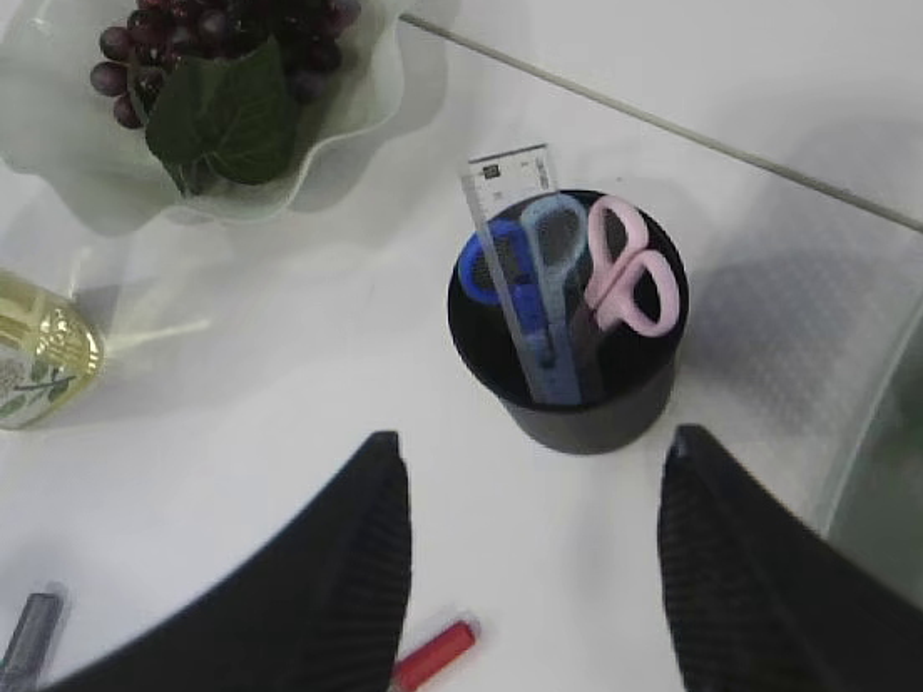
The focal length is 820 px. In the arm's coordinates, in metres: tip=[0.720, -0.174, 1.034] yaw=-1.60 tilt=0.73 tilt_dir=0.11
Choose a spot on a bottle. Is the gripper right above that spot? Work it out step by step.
Bottle: at (50, 348)
Going straight down, the gripper lands at: (591, 500)
Gap right in the picture ≈ -0.243 m
Gap up in the picture ≈ 0.072 m
Picture right, in the arm's axes = (cos(yaw), sin(yaw)) = (cos(-1.60), sin(-1.60)) = (-0.029, -1.000)
Picture up, in the arm's axes = (-sin(yaw), cos(yaw)) = (1.000, -0.029)
Move = gap right * picture right + gap up * picture up = -0.243 * (-0.029, -1.000) + 0.072 * (1.000, -0.029) = (0.079, 0.241) m
New position = tip + move = (0.720, -0.174) + (0.079, 0.241) = (0.799, 0.067) m
Length of the move = sqrt(0.079^2 + 0.241^2) = 0.254 m
Lined up (within 0.02 m)? 0.254 >= 0.02, so no
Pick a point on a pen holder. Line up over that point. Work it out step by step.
Pen holder: at (622, 423)
Going straight down, the gripper lands at: (591, 500)
Gap right in the picture ≈ 0.014 m
Gap up in the picture ≈ 0.025 m
Picture right, in the arm's axes = (cos(yaw), sin(yaw)) = (cos(-1.60), sin(-1.60)) = (-0.029, -1.000)
Picture up, in the arm's axes = (-sin(yaw), cos(yaw)) = (1.000, -0.029)
Move = gap right * picture right + gap up * picture up = 0.014 * (-0.029, -1.000) + 0.025 * (1.000, -0.029) = (0.025, -0.015) m
New position = tip + move = (0.720, -0.174) + (0.025, -0.015) = (0.745, -0.189) m
Length of the move = sqrt(0.025^2 + (-0.015)^2) = 0.029 m
Lined up before moving (within 0.02 m)? 0.029 >= 0.02, so no
